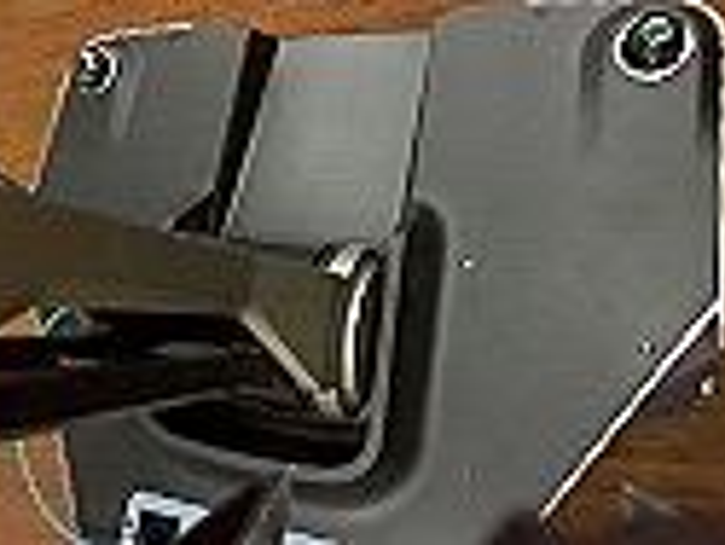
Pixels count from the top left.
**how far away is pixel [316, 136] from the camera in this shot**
The depth is 519 mm.

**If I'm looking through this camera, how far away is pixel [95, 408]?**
The depth is 200 mm.

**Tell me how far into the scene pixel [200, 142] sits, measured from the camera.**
Estimated at 522 mm.

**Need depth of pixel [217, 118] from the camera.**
The depth is 521 mm.

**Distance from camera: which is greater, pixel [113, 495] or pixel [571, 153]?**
Pixel [113, 495] is the farther one.

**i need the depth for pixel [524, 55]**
437 mm, roughly.

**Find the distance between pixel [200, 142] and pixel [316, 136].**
Roughly 115 mm.

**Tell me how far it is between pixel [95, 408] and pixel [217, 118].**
The distance is about 382 mm.

